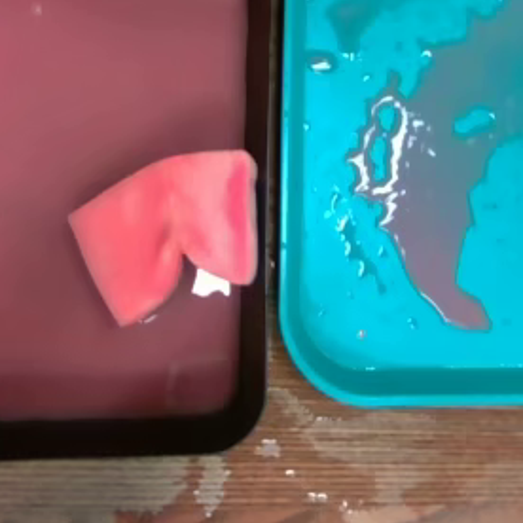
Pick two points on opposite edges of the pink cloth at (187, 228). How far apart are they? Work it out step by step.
True size ≈ 7.8 cm
Opposite edges: (86, 262), (255, 206)
Size in the image = √((255 − 86)² + (262 − 206)²) = 178 px
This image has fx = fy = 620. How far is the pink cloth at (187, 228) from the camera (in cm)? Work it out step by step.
Depth = focal length × true size ÷ size in the image = 620 × 7.8 ÷ 178 = 27.2 cm
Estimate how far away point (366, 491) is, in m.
0.308
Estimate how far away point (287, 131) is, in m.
0.307
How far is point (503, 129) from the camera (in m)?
0.336
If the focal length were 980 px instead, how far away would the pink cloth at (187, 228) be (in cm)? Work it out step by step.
Depth = focal length × true size ÷ size in the image = 980 × 7.8 ÷ 178 = 42.9 cm
